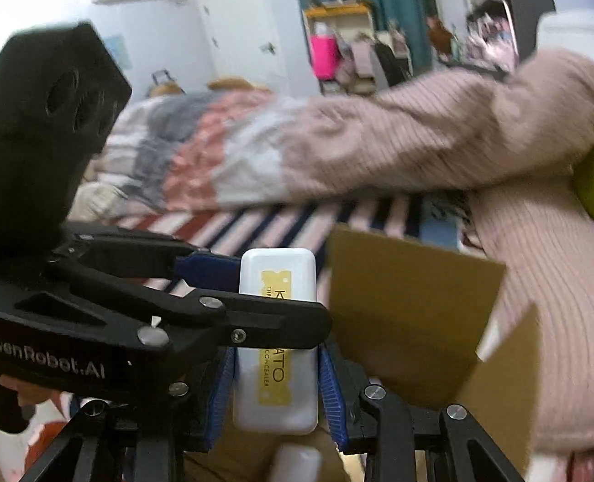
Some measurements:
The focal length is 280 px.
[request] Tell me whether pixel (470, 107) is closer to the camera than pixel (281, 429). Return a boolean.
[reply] False
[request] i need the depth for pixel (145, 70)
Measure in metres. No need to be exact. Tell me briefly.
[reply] Measured from the camera, pixel (145, 70) is 2.10 metres away.
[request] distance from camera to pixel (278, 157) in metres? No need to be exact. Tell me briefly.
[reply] Pixel (278, 157) appears at a camera distance of 0.54 metres.
